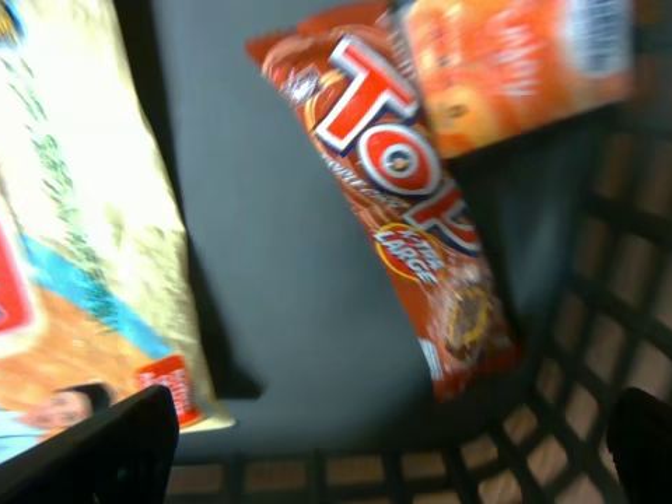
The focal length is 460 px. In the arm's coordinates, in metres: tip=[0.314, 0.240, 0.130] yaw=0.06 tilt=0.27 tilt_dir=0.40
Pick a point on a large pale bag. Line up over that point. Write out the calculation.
Large pale bag: at (35, 223)
Going straight down, the gripper lands at: (322, 240)
Error right in the picture ~ -0.097 m
Error up in the picture ~ 0.019 m
Picture right, in the arm's axes = (cos(yaw), sin(yaw)) = (cos(0.06), sin(0.06)) = (0.998, 0.060)
Picture up, in the arm's axes = (-sin(yaw), cos(yaw)) = (-0.060, 0.998)
Move = error right * picture right + error up * picture up = -0.097 * (0.998, 0.060) + 0.019 * (-0.060, 0.998) = (-0.098, 0.013) m
New position = tip + move = (0.314, 0.240) + (-0.098, 0.013) = (0.216, 0.253) m
Distance to move = sqrt((-0.098)**2 + 0.013**2) = 0.099 m
Lined up already (within 0.02 m)? 0.099 >= 0.02, so no
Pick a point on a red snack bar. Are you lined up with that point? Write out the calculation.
Red snack bar: at (401, 210)
Going straight down, the gripper lands at: (322, 240)
Error right in the picture ~ 0.031 m
Error up in the picture ~ 0.015 m
Picture right, in the arm's axes = (cos(yaw), sin(yaw)) = (cos(0.06), sin(0.06)) = (0.998, 0.060)
Picture up, in the arm's axes = (-sin(yaw), cos(yaw)) = (-0.060, 0.998)
Move = error right * picture right + error up * picture up = 0.031 * (0.998, 0.060) + 0.015 * (-0.060, 0.998) = (0.030, 0.017) m
New position = tip + move = (0.314, 0.240) + (0.030, 0.017) = (0.344, 0.257) m
Distance to move = sqrt(0.030**2 + 0.017**2) = 0.034 m
Lined up (within 0.02 m)? 0.034 >= 0.02, so no
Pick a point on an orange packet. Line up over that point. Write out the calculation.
Orange packet: at (513, 63)
Going straight down, the gripper lands at: (322, 240)
Error right in the picture ~ 0.064 m
Error up in the picture ~ 0.071 m
Picture right, in the arm's axes = (cos(yaw), sin(yaw)) = (cos(0.06), sin(0.06)) = (0.998, 0.060)
Picture up, in the arm's axes = (-sin(yaw), cos(yaw)) = (-0.060, 0.998)
Move = error right * picture right + error up * picture up = 0.064 * (0.998, 0.060) + 0.071 * (-0.060, 0.998) = (0.060, 0.075) m
New position = tip + move = (0.314, 0.240) + (0.060, 0.075) = (0.374, 0.315) m
Distance to move = sqrt(0.060**2 + 0.075**2) = 0.096 m
Lined up already (within 0.02 m)? 0.096 >= 0.02, so no
